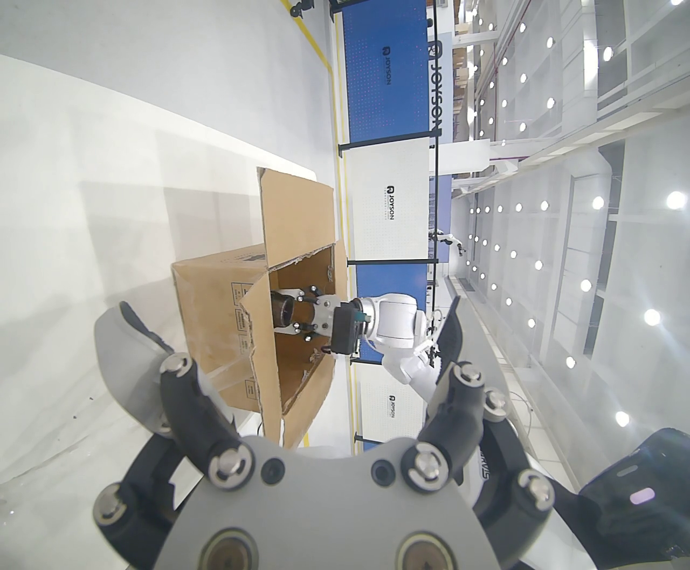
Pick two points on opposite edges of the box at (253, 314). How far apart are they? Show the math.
Actual size ≈ 35.2 cm
Edges: (237, 407), (278, 172)
Apparent size = sqrt((278 - 237)^2 + (407 - 172)^2) = 239 px
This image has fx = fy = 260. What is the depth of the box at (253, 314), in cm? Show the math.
Distance from the camera = focal length * actual size / apparent size = 260 * 35.2 / 239 = 38.3 cm
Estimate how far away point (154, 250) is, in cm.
34.4
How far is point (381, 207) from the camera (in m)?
3.180
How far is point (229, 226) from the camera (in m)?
0.486
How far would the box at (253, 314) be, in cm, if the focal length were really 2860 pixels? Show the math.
Distance from the camera = focal length * actual size / apparent size = 2860 * 35.2 / 239 = 421.2 cm
